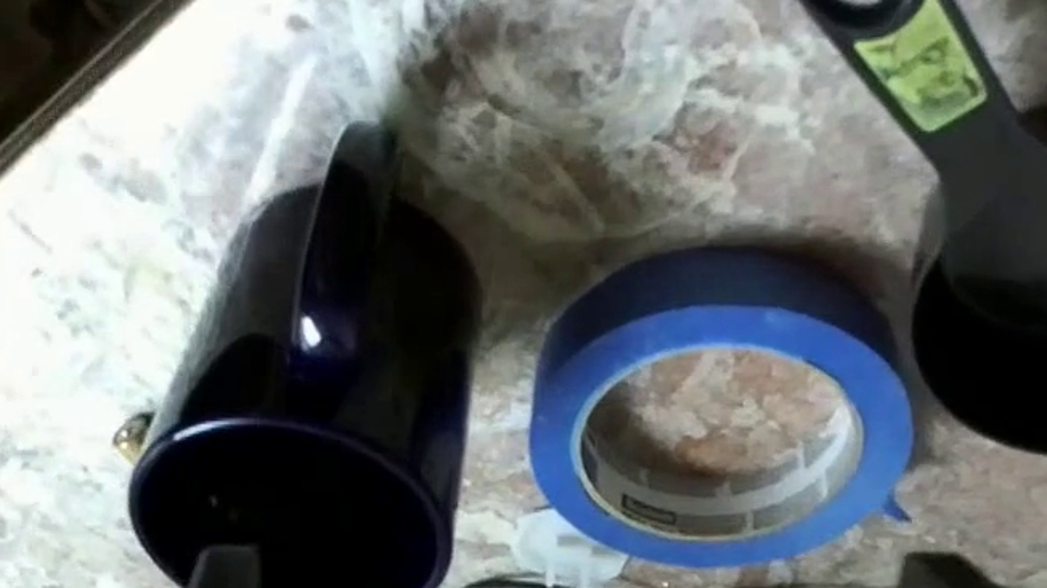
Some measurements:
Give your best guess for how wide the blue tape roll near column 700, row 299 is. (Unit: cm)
approximately 10.2 centimetres

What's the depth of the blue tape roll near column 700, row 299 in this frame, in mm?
approximately 312 millimetres

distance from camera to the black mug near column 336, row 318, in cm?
approximately 26.5 centimetres

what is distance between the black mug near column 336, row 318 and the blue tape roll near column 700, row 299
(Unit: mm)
approximately 107 millimetres

